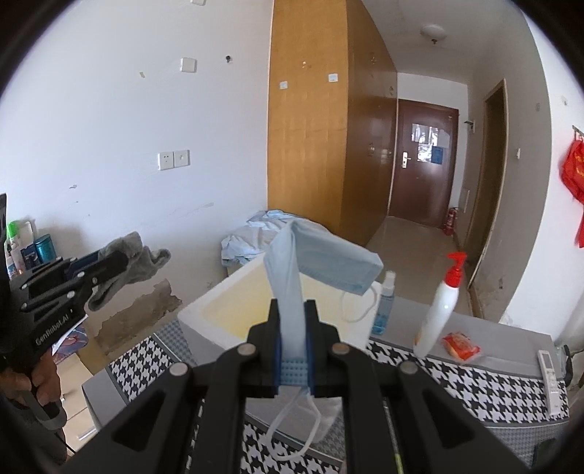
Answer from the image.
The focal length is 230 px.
The surface at (269, 344) is how far from the camera in cm? Just the number. 8.1
Camera-wise, the surface at (445, 255) or the surface at (282, 243), which is closer? surface at (282, 243)
How much distance separates the camera from the surface at (335, 61) in cm? Just the number. 99.6
Guess how far the surface at (203, 166) is from the lens. [cm] Just the number. 109.8
What's the distance from my viewpoint to the surface at (152, 161) in cm? Just the number. 83.7
From the camera, how far is the surface at (383, 249) in cm? Just the number. 239.4
distance from the surface at (203, 166) to the surface at (383, 249) in cm? Just the number. 205.0
